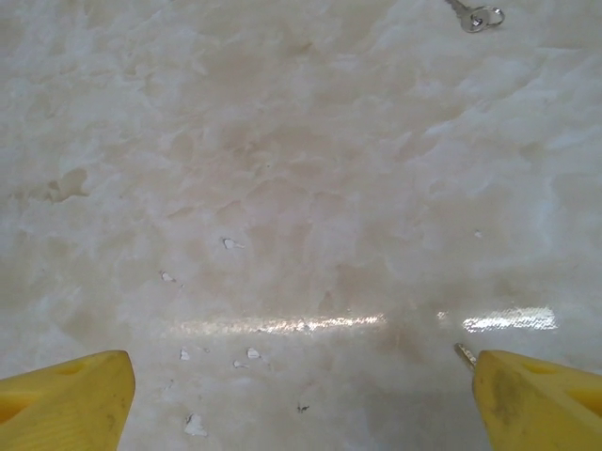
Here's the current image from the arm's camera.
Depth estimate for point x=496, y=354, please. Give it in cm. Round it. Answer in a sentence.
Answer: The depth of point x=496, y=354 is 9 cm.
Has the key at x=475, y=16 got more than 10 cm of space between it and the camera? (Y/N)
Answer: Y
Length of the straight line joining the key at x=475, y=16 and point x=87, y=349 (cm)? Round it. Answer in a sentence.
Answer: Measured in 3D, the distance from the key at x=475, y=16 to point x=87, y=349 is 35 cm.
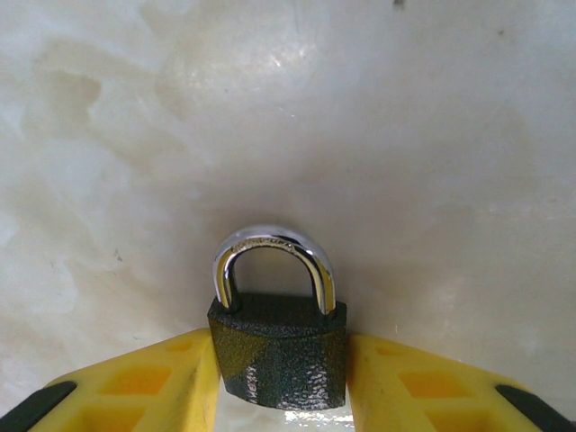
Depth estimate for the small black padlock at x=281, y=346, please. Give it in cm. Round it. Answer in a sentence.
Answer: The depth of the small black padlock at x=281, y=346 is 8 cm.
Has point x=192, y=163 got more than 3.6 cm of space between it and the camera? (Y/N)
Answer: Y
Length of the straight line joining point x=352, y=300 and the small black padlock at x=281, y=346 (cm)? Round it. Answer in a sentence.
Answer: Measured in 3D, the distance from point x=352, y=300 to the small black padlock at x=281, y=346 is 2 cm.
